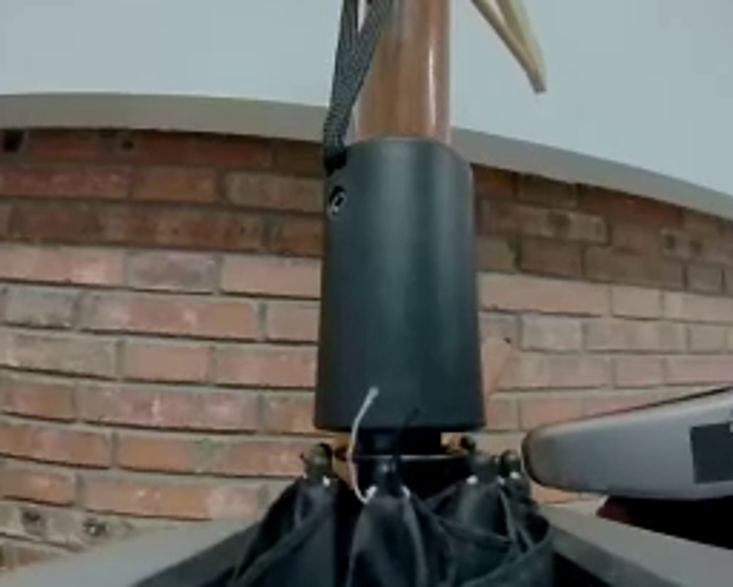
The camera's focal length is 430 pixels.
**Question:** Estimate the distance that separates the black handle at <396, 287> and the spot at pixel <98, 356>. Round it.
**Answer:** ~54 centimetres

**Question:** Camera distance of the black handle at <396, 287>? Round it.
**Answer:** ~10 centimetres

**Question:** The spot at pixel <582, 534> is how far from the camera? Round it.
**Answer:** ~8 centimetres

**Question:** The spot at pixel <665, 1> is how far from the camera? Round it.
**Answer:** ~55 centimetres

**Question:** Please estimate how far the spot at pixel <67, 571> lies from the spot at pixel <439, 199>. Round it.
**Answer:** ~12 centimetres

